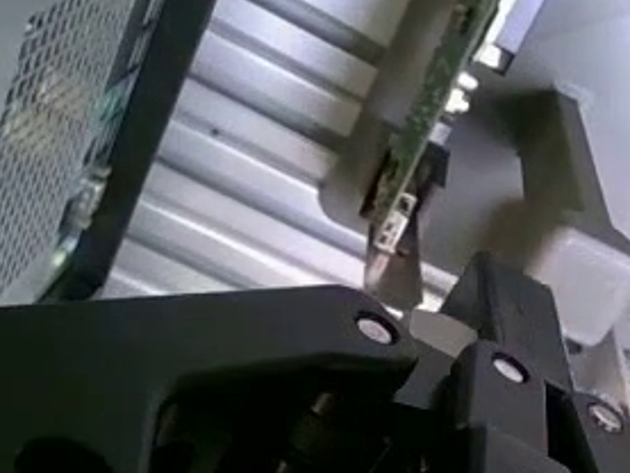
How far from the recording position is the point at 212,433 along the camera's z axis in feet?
0.33

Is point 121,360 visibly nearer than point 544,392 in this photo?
Yes

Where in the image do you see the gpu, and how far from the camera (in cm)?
(474, 3), 28.7 cm

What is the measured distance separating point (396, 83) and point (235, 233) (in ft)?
0.33

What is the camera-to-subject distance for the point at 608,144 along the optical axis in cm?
34.8

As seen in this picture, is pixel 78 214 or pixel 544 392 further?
pixel 78 214

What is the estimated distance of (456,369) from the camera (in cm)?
11.9

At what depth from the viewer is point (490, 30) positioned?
0.879 feet

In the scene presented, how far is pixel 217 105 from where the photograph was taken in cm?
37.7

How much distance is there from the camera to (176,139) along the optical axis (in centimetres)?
38.6

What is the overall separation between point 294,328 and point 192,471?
21 mm

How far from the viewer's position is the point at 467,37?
0.28 meters

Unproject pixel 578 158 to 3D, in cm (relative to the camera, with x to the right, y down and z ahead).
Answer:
(8.3, -2.5, 27.7)

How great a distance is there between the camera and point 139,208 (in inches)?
15.83

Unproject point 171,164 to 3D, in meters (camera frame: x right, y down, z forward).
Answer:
(-0.058, -0.029, 0.393)

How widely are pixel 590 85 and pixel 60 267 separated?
0.22 m

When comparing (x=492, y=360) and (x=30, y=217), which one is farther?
(x=30, y=217)
